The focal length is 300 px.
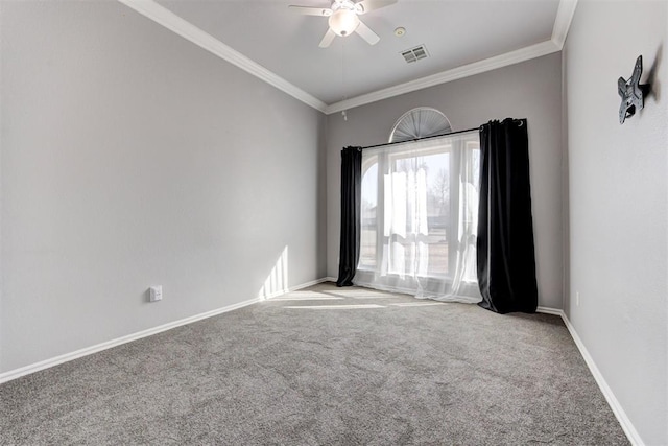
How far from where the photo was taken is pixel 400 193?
4113 millimetres

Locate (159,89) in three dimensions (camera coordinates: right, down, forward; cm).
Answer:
(-160, -122, 271)

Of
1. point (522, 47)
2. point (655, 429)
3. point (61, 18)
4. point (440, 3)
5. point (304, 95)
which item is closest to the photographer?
point (655, 429)

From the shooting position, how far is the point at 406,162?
406 centimetres

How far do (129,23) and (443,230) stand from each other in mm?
3789

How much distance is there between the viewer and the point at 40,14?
202 cm

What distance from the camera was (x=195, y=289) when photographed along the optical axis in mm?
2998

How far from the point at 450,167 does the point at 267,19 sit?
101 inches

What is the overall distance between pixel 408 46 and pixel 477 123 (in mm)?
1218

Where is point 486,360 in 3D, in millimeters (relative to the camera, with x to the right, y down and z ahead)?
(1088, 981, 2111)

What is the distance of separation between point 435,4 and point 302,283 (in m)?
3.61

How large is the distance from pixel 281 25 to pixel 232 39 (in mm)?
591

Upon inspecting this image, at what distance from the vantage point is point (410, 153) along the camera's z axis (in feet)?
13.2

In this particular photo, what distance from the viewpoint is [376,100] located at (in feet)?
14.3

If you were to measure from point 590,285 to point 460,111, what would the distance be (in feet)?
7.95

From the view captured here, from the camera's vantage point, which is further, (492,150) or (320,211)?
(320,211)

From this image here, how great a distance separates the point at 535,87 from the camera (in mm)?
3221

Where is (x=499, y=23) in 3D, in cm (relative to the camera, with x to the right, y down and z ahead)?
(158, -191, 284)

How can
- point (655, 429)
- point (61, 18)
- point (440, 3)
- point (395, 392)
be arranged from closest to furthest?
point (655, 429) → point (395, 392) → point (61, 18) → point (440, 3)

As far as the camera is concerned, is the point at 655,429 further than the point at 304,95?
No

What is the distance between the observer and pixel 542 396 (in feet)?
5.46

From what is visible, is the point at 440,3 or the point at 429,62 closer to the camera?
the point at 440,3

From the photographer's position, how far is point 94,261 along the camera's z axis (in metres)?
2.28
